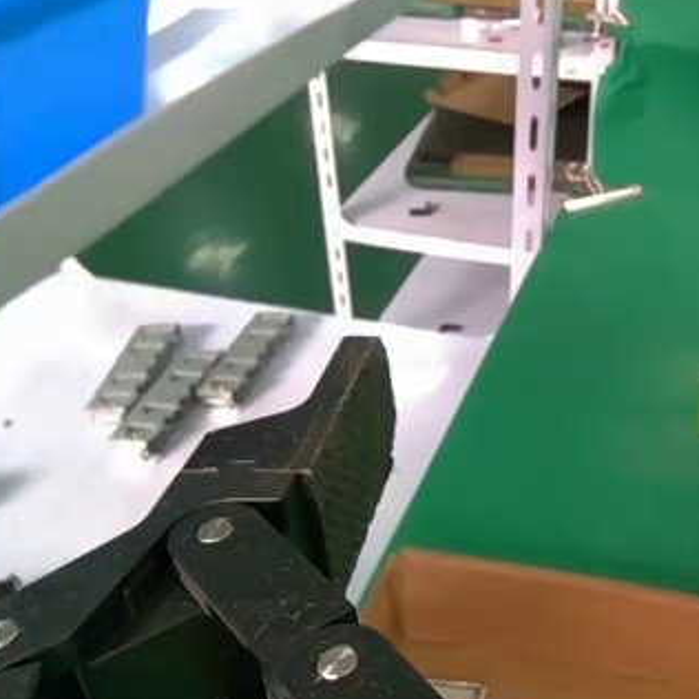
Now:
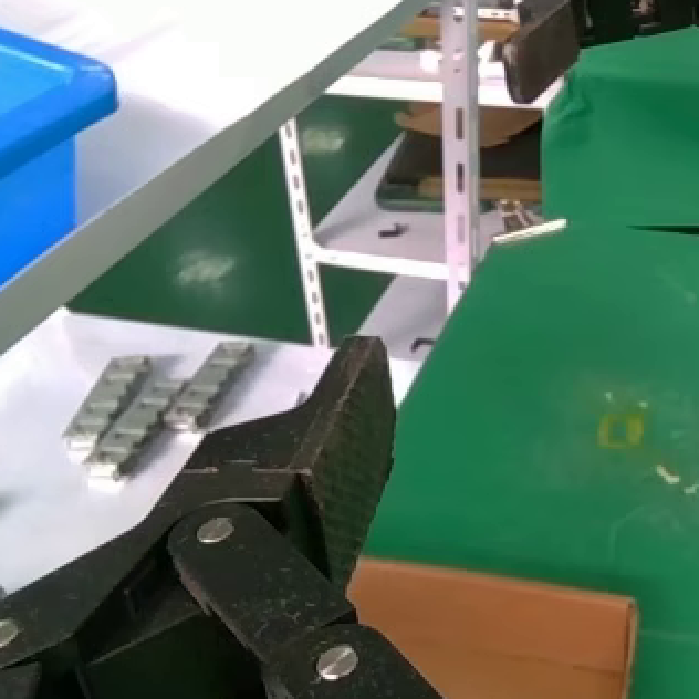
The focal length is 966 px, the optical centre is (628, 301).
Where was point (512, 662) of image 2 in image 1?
[628, 683]
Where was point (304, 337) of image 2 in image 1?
[335, 315]
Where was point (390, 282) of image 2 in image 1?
[417, 263]
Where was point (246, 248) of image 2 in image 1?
[261, 228]
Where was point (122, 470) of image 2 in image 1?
[152, 448]
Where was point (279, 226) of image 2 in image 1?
[305, 201]
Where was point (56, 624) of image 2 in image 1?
on the gripper
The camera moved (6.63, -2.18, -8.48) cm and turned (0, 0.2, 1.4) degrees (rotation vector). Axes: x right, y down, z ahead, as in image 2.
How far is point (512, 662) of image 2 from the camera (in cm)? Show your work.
Match in image 1: (628, 683)
Lens distortion: small
Corrected for the turn = (628, 683) rotated by (0, -0.2, -1.4) degrees = (634, 683)
Disparity in x = 634 - 512 = 122 px
Pixels from centre = 634 - 628 = 6 px
Depth = (focal length * move right - pixels from centre * move ahead) / disparity = (966 * 6.63 - 6 * (-8.48)) / 122 = (6404.58 - (-50.88)) / 122 = 6455.46 / 122 = 52.9 cm
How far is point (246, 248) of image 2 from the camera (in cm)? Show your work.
Match in image 1: (261, 228)
Lens distortion: small
Corrected for the turn = (261, 228) rotated by (0, -0.2, -1.4) degrees = (255, 237)
Disparity in y = 237 - 248 = -11 px
Pixels from centre = 237 - 301 = -64 px
Depth = (focal length * move down - pixels from centre * move ahead) / disparity = (966 * (-2.18) - (-64) * (-8.48)) / (-11) = (-2105.88 - 542.72) / (-11) = -2648.6 / (-11) = 240.8 cm
